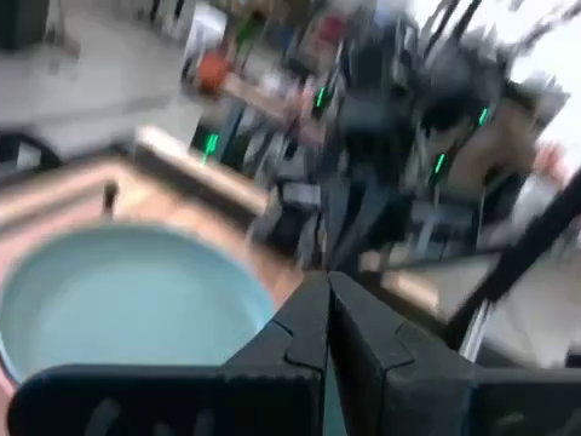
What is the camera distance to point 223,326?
0.317m

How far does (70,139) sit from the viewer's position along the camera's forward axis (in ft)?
8.416

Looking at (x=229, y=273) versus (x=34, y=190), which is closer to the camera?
(x=229, y=273)

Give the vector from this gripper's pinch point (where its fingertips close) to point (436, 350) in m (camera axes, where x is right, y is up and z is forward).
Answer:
(0.012, -0.001, -0.047)

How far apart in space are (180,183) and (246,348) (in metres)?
0.731

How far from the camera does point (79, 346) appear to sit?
0.243m

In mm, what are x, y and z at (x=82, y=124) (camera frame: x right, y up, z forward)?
(-1478, 667, 2794)

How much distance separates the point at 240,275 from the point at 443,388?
1.024ft

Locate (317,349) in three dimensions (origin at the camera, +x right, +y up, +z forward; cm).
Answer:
(0.4, -2.1, 6.3)

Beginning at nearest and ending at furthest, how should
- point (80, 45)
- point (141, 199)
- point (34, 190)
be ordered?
point (34, 190) < point (141, 199) < point (80, 45)

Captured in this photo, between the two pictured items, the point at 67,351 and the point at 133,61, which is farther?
the point at 133,61

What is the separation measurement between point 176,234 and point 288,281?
35.2cm

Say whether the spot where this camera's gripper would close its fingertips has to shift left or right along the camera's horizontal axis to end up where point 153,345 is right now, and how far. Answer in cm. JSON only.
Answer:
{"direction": "left", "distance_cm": 10.7}

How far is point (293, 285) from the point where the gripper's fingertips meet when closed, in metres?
0.569

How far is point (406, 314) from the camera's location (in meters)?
0.733

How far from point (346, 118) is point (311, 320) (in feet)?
0.882

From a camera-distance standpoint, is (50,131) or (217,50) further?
(217,50)

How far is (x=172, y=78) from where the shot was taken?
15.218 feet

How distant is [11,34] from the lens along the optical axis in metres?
3.079

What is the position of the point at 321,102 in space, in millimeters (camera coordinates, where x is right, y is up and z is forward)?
(149, 561, 1904)

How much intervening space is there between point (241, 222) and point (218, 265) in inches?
16.07

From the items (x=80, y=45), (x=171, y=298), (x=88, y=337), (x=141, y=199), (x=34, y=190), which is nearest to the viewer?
(x=88, y=337)

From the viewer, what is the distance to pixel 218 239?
0.685 metres

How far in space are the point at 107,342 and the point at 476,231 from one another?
0.945 ft

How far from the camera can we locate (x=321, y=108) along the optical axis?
191.8 centimetres

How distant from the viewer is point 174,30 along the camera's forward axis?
5480mm

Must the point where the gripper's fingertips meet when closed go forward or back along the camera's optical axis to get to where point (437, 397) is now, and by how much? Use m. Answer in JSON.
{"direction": "back", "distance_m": 0.065}
